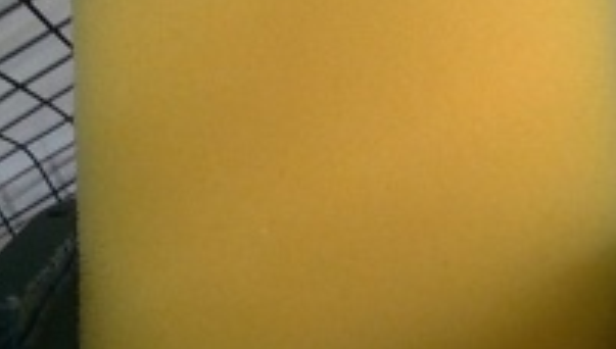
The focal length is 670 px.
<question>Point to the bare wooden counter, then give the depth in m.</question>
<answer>not visible</answer>
<question>Is a sponge visible?</question>
<answer>yes</answer>
<question>For this image, determine the depth of point column 75, row 338. Measure in m.</question>
<answer>0.075m</answer>
<question>Estimate the camera's range to point column 593, row 221. Measure in m.</question>
<answer>0.079m</answer>
